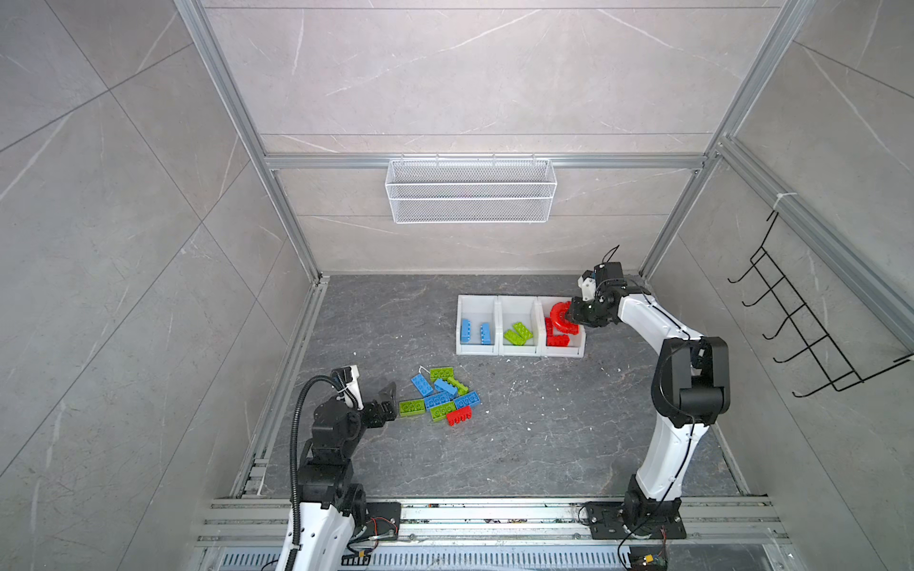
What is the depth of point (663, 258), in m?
1.191
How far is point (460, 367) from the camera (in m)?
0.998
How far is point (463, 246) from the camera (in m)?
1.188
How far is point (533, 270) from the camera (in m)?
1.274
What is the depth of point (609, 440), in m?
0.869
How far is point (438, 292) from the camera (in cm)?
118.0
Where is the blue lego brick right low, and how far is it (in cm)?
(486, 334), 103.1 cm
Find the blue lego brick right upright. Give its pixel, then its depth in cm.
(466, 324), 105.1 cm
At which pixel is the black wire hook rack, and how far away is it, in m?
(795, 311), 0.688 m
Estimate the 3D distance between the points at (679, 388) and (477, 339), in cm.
59.7
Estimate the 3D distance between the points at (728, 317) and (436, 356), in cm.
78.7
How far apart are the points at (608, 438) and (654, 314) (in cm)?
39.4
